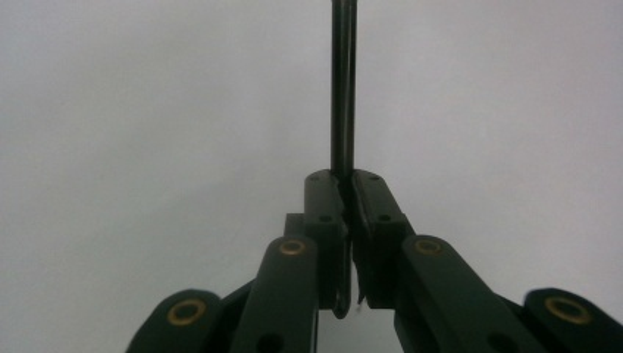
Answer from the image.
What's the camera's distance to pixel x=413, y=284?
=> Approx. 6 cm
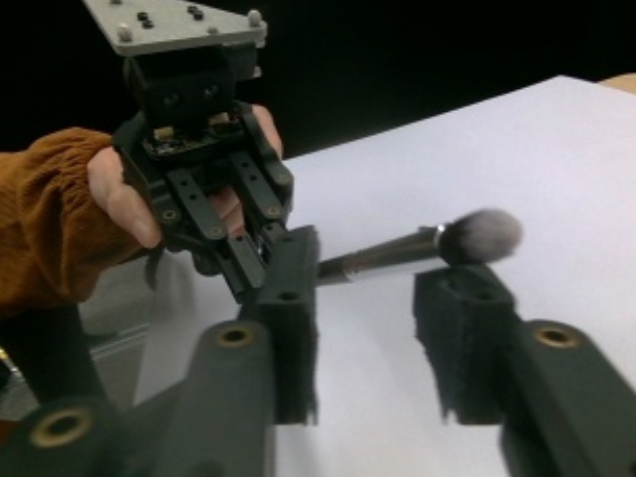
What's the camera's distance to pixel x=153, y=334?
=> Approx. 33 cm
